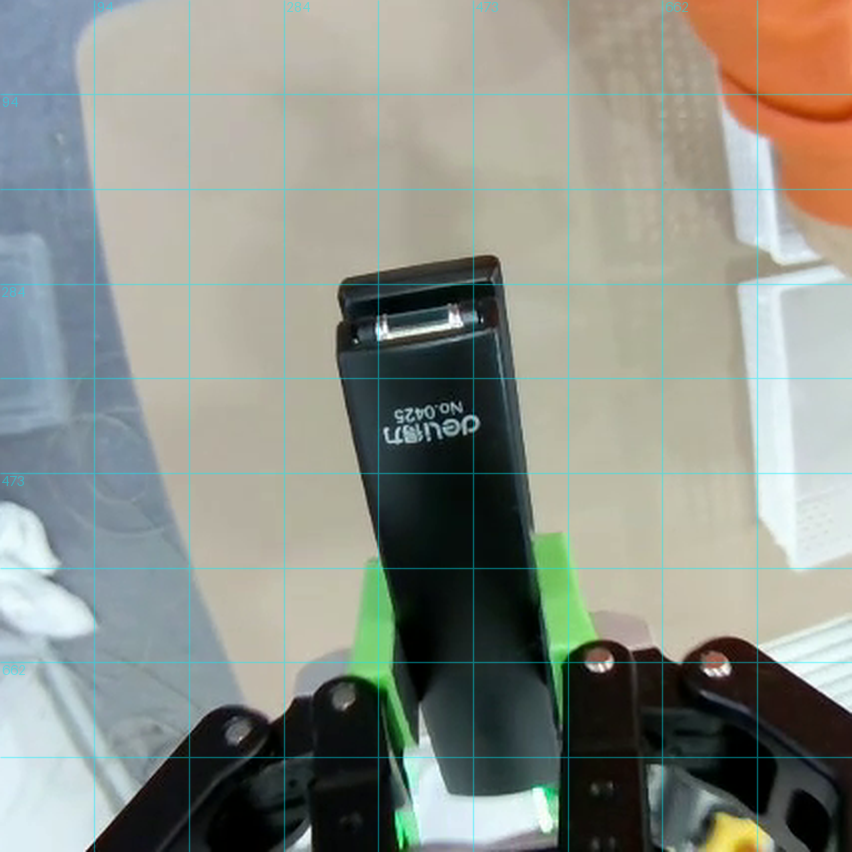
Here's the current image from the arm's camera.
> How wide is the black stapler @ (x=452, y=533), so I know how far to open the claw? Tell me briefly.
Close to 26 mm.
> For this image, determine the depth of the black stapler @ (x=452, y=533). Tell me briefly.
Estimated at 118 mm.
